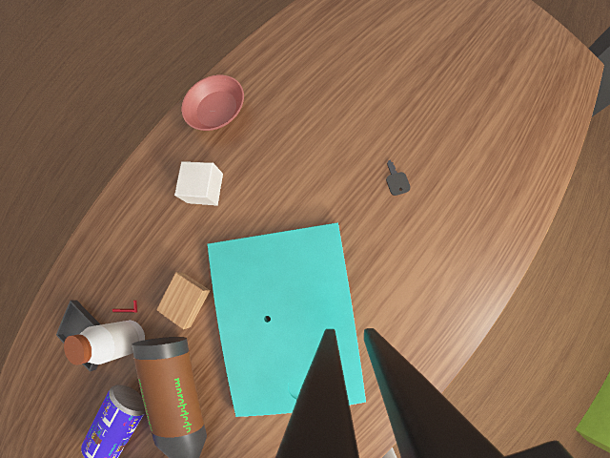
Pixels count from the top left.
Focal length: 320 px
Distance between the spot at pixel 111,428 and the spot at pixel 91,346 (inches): 5.2
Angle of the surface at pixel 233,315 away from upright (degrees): 90
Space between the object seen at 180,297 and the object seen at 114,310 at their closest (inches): 1.6
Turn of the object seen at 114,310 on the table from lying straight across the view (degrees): 5
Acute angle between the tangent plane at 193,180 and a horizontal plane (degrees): 0
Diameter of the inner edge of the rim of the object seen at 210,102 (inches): 3.2
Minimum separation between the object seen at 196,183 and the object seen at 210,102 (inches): 1.9
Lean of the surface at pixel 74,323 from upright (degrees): 90
